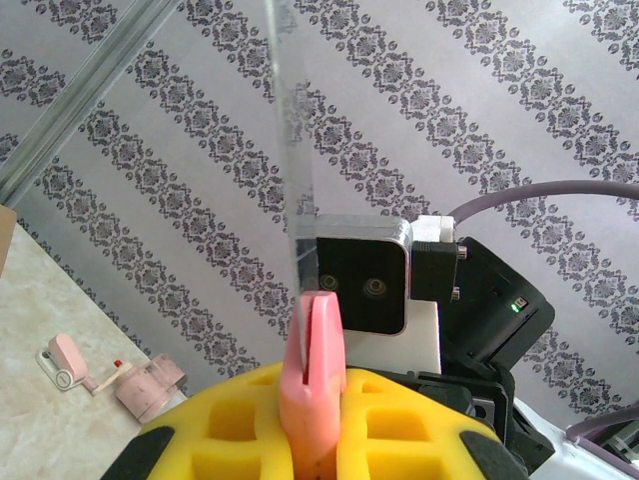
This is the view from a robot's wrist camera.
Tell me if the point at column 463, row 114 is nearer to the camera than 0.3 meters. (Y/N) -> N
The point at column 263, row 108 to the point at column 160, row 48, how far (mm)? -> Estimated: 205 millimeters.
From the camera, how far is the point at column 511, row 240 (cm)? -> I'd say 62.6 centimeters.
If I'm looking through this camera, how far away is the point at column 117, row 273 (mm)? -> Approximately 711 millimeters.
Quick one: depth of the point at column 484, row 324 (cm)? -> Maybe 21.5 centimeters.
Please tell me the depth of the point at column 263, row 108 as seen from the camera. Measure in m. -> About 0.649 meters from the camera.
